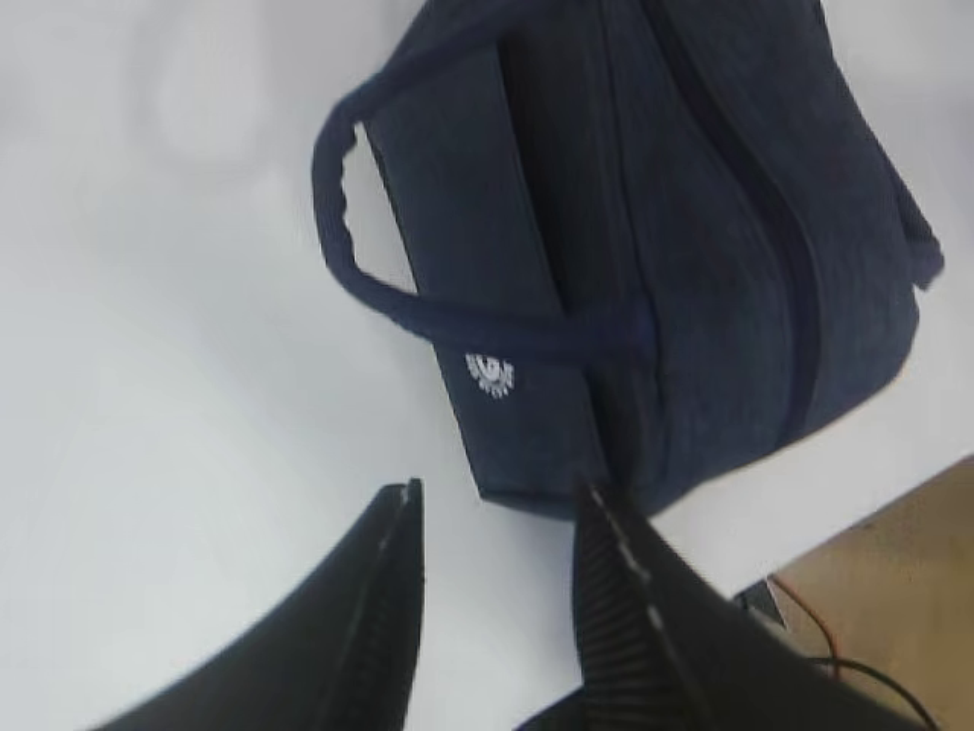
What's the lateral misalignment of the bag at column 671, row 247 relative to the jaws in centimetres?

right 5.6

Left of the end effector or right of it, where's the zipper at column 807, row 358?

right

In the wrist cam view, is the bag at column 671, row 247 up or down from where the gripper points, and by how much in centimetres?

up 1.8

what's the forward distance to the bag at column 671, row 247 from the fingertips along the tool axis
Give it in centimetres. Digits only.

13.6

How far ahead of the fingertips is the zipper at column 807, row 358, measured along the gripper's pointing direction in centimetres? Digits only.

13.3

